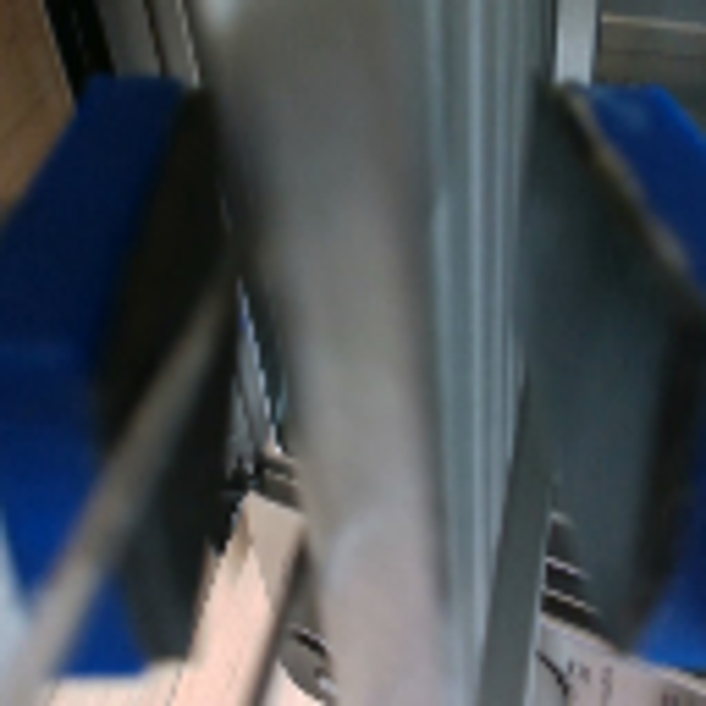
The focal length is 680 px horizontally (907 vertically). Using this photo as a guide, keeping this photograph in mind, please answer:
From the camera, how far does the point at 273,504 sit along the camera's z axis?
232 millimetres

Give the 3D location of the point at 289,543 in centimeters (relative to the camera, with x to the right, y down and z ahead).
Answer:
(-2.3, 5.0, 23.9)

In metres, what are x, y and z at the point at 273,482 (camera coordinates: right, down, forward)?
(-0.028, 0.034, 0.233)

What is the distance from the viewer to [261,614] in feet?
1.00

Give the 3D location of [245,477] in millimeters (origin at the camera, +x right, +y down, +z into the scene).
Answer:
(-37, 32, 232)

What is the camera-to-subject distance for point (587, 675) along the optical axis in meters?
0.20

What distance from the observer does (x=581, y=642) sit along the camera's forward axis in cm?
19.8

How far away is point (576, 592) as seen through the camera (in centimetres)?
19.5

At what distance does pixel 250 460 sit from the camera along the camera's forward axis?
23.3 centimetres

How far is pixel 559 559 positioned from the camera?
195 millimetres

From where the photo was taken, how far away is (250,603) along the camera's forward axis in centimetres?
29.4

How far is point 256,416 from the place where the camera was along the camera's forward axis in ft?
0.76
